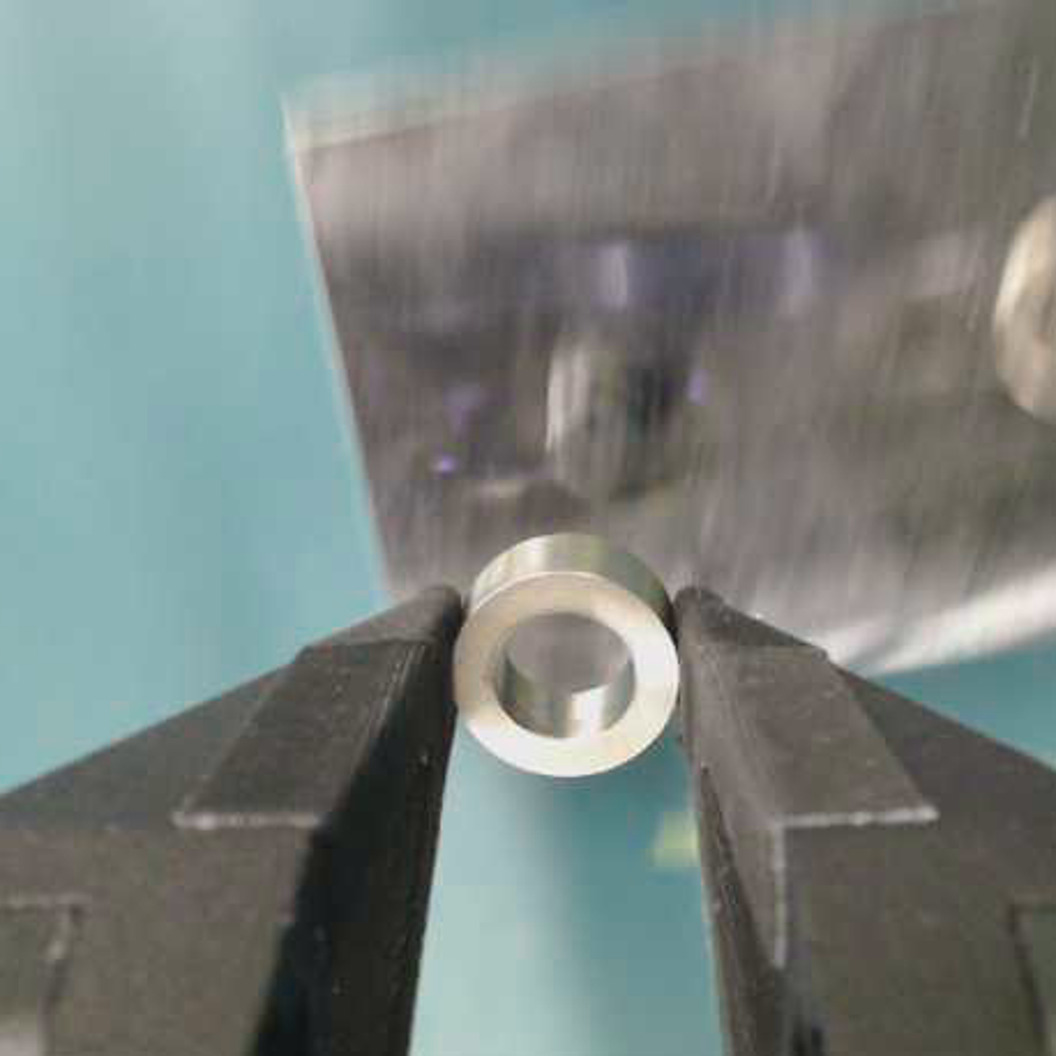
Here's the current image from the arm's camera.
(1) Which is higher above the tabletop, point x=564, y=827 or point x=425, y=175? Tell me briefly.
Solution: Of point x=564, y=827 and point x=425, y=175, point x=425, y=175 is higher.
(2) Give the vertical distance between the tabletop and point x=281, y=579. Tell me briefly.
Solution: Relative to the tabletop, the height of point x=281, y=579 is 0.0 inches.
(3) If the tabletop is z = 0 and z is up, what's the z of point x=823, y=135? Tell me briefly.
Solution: Relative to the tabletop, the height of point x=823, y=135 is 1.0 inches.
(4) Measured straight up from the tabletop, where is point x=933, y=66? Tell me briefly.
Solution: Relative to the tabletop, the height of point x=933, y=66 is 1.0 inches.
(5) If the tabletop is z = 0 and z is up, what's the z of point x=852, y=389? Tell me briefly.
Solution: Point x=852, y=389 is 1.0 inches above the tabletop.
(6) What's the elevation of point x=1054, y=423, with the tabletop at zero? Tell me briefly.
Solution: Measured up from the tabletop, point x=1054, y=423 is at 1.0 inches.
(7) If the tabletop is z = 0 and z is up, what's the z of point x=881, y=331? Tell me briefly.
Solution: Point x=881, y=331 is 1.0 inches above the tabletop.
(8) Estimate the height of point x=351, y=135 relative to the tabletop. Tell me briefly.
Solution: Measured up from the tabletop, point x=351, y=135 is at 1.0 inches.
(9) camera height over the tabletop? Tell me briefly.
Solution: The camera is 10.6 inches above the tabletop.
